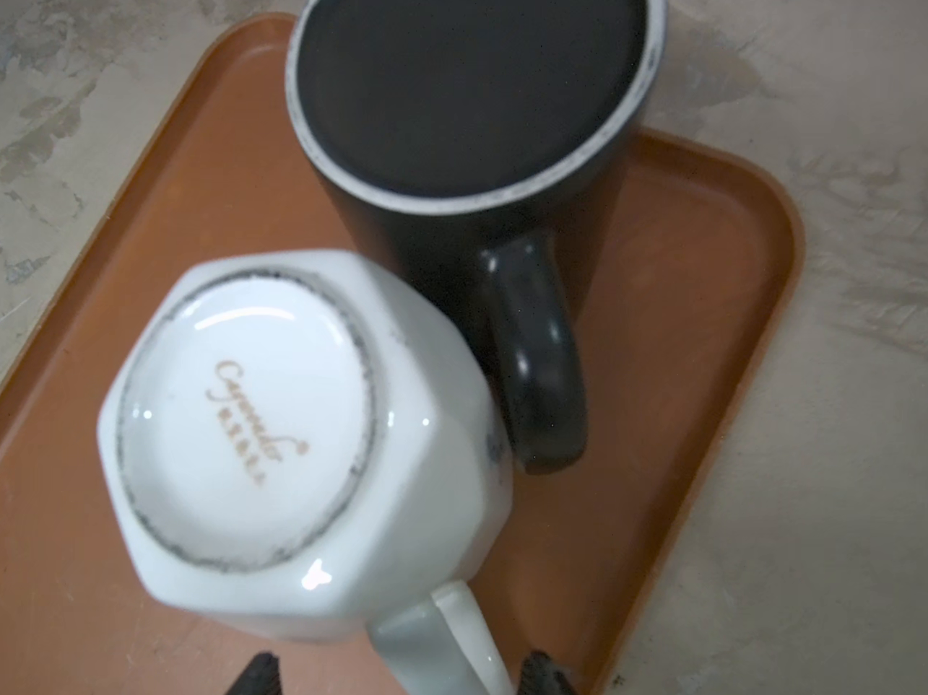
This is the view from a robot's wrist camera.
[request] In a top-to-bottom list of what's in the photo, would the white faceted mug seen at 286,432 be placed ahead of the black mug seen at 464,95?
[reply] no
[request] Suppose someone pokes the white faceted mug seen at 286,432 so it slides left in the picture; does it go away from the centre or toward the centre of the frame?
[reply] away from the centre
